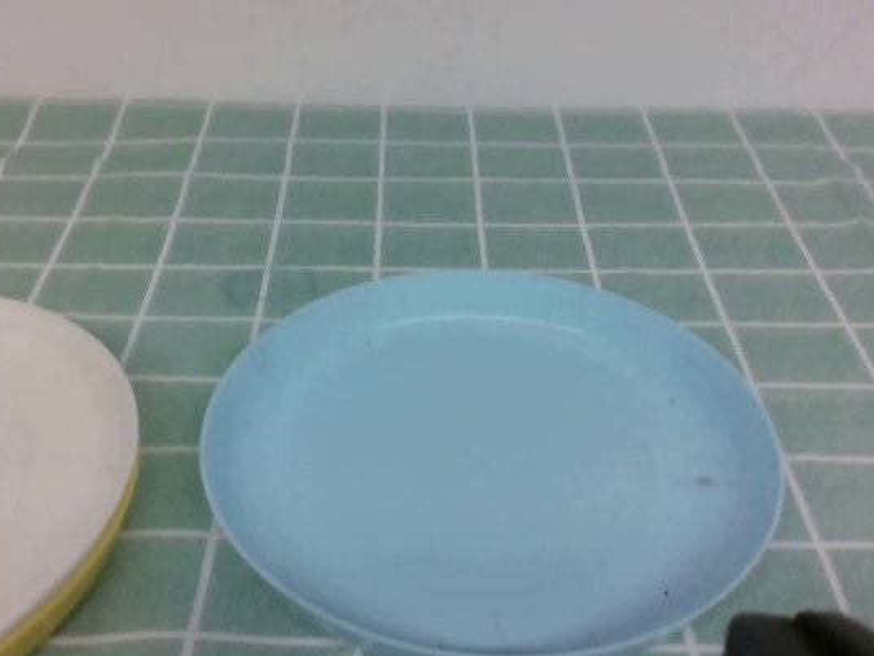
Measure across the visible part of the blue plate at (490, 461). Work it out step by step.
Actual size ≈ 18.7 cm
Edge pixels: (200, 436), (782, 498)
Size in the image = √((782 − 200)² + (498 − 436)²) = 585 px
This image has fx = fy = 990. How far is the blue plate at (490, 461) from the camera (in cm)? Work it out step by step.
Distance = focal length × actual size ÷ size in the image = 990 × 18.7 ÷ 585 = 31.6 cm
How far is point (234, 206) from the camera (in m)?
0.46
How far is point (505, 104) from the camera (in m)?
0.54
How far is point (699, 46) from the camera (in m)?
0.51
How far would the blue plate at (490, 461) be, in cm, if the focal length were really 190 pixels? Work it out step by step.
Distance = focal length × actual size ÷ size in the image = 190 × 18.7 ÷ 585 = 6.1 cm
